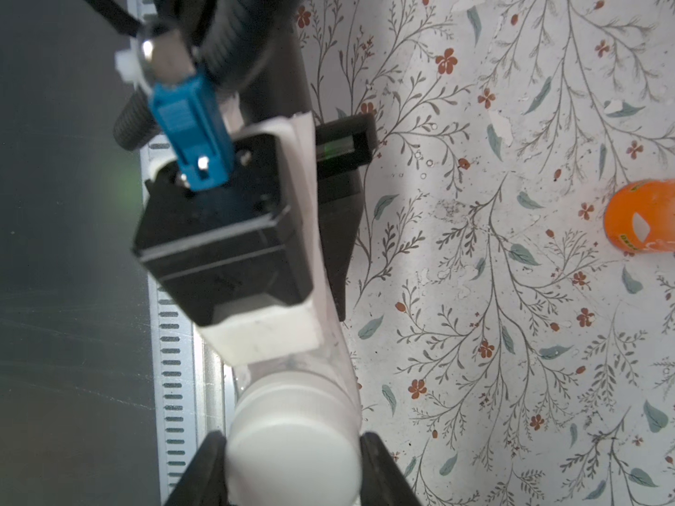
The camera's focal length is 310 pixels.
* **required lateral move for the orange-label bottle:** right
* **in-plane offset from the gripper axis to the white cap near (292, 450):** 0.1 cm to the left; 1.7 cm up
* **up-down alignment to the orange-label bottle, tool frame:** 0.7 cm up
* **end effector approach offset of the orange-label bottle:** 18.2 cm
